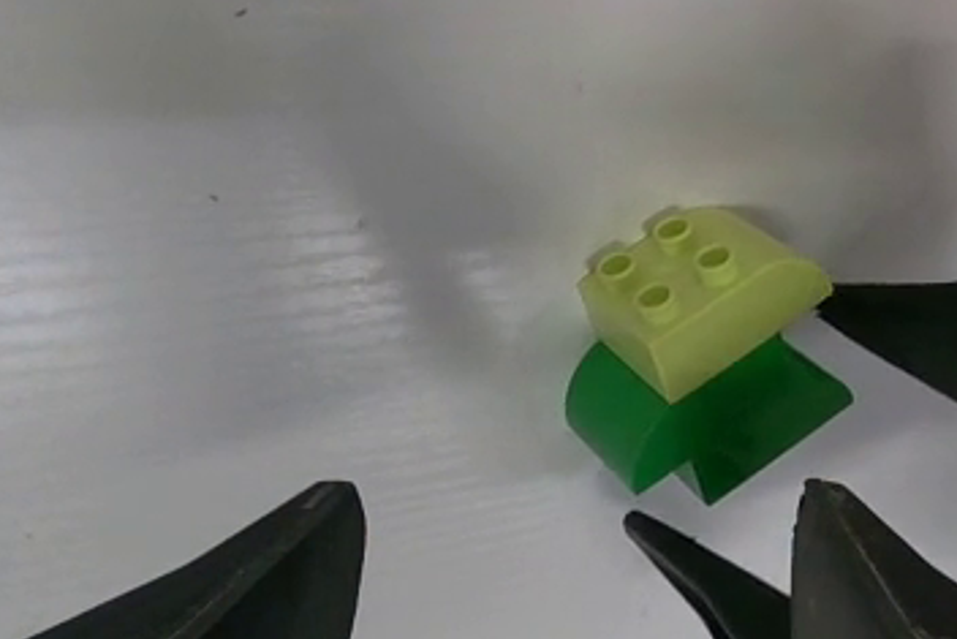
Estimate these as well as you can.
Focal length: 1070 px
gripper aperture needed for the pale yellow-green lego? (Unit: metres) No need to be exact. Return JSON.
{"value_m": 0.04}
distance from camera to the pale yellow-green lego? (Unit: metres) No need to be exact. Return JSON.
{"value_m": 0.23}
